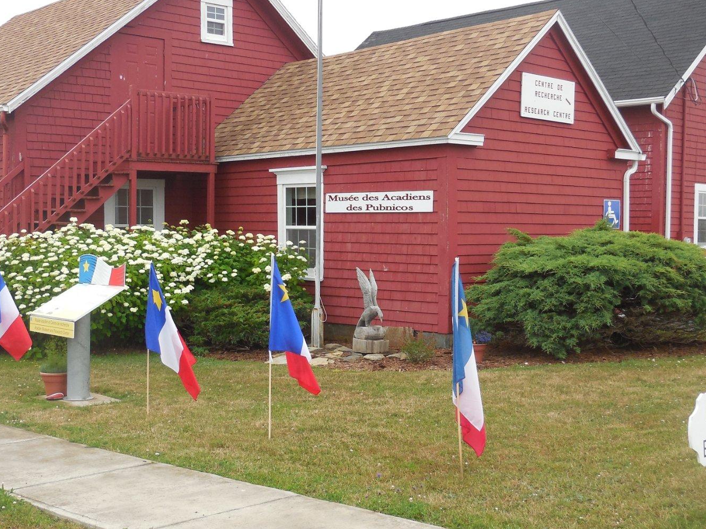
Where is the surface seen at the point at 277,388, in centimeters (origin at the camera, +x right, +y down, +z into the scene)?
(-86, 143, 1088)

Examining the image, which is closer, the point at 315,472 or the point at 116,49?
the point at 315,472

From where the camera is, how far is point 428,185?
1359 cm

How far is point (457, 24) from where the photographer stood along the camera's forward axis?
2631 centimetres

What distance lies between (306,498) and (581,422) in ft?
11.0

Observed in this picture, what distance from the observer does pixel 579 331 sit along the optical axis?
40.9 ft

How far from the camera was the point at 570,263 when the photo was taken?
12.6 m

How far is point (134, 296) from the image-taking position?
13617 millimetres

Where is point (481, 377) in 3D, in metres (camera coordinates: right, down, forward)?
(1.54, 1.36, 11.38)

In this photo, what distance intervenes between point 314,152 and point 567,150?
4.13 m

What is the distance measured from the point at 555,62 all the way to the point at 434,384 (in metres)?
6.48

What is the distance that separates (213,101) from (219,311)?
5.32m

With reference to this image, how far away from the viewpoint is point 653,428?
852cm

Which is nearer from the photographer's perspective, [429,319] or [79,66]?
[429,319]

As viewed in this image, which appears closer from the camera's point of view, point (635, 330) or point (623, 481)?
point (623, 481)

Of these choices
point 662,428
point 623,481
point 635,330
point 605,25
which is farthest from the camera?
point 605,25

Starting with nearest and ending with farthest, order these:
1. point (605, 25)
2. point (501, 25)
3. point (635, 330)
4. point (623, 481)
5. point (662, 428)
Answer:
1. point (623, 481)
2. point (662, 428)
3. point (635, 330)
4. point (501, 25)
5. point (605, 25)

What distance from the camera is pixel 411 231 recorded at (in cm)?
1386

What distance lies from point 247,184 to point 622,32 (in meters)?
9.74

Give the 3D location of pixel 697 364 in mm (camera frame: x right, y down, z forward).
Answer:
(4373, 1271, 12091)

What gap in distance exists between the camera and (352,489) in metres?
6.74

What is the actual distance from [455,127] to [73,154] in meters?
6.51

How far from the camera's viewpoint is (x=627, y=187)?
54.5 feet
